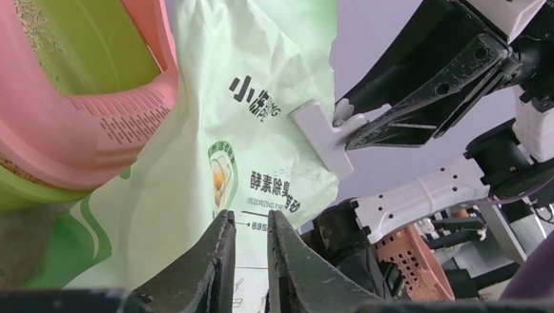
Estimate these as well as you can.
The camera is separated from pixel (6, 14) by 8.7 inches.
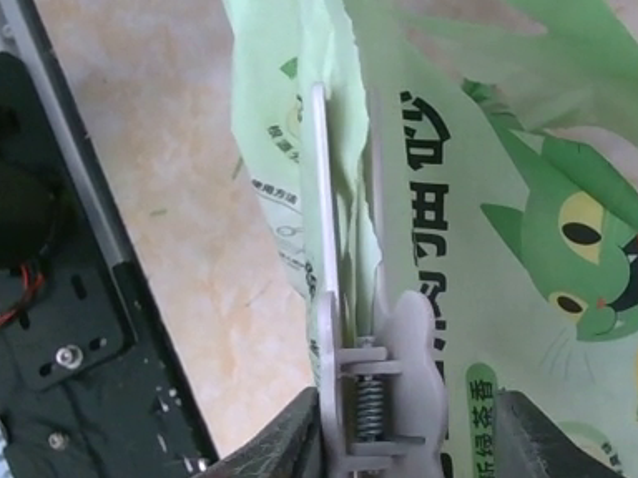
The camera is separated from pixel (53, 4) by 19.0 inches.
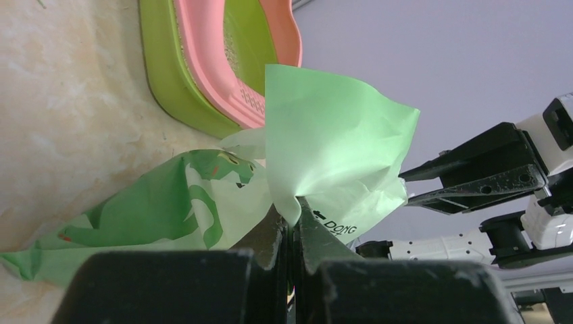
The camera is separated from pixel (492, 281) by 1.2 inches.
